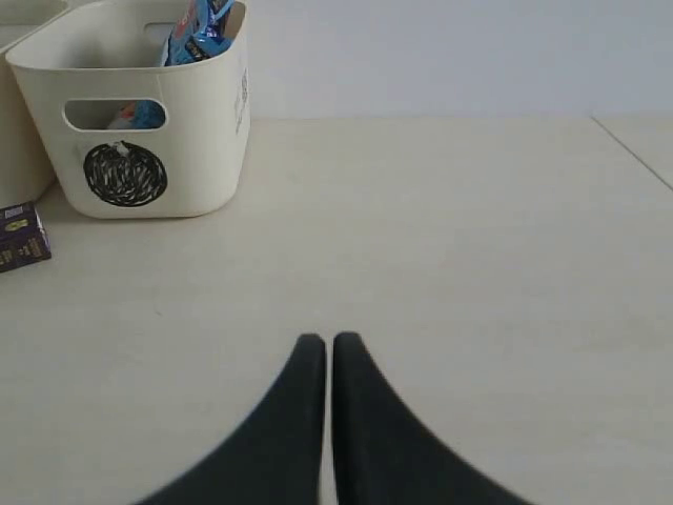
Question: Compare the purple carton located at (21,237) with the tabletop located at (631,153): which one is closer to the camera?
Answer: The purple carton is closest.

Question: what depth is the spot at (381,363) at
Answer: The camera is 34 centimetres from the spot at (381,363).

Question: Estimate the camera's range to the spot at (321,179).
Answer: 54 centimetres or so.

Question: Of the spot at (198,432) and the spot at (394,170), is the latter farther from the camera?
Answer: yes

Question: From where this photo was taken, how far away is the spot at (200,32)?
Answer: About 43 centimetres from the camera.

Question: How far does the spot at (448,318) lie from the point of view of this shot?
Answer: The spot at (448,318) sits about 37 centimetres away.

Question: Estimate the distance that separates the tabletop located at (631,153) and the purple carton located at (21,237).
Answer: Best guess: 61 centimetres.

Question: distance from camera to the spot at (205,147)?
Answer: It's about 44 centimetres away.

